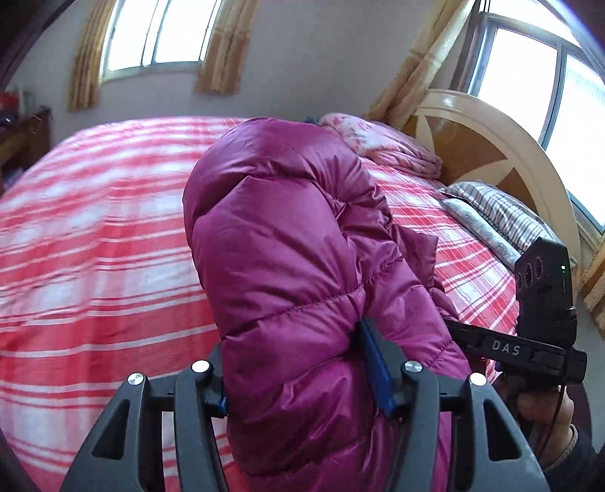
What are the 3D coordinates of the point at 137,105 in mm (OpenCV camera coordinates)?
(-1452, -1347, 1285)

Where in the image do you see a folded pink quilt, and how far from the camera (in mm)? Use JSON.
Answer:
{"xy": [382, 144], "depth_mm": 934}

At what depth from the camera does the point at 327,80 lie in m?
1.730

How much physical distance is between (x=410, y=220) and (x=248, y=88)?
1.909m

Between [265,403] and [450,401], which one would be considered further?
[265,403]

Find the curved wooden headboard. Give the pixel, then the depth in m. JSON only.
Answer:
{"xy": [483, 151], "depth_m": 0.777}

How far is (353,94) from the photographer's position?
168.1 centimetres

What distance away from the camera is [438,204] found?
0.742 metres

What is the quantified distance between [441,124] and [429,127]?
0.087m

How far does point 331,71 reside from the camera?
5.483ft

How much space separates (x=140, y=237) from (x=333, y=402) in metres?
0.314

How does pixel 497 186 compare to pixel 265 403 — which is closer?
pixel 265 403

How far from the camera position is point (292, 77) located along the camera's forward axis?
163.4 centimetres

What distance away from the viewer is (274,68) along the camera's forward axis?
1.531m

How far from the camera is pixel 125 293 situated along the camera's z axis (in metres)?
0.200

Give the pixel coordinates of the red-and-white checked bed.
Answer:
[94,235]

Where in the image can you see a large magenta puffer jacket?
(287, 235)

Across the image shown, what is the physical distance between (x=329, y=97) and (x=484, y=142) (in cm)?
163.2

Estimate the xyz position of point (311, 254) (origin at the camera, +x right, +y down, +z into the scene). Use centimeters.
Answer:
(0.4, -0.3, 11.7)

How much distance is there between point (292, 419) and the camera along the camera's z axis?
87 millimetres

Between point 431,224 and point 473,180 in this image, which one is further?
point 473,180
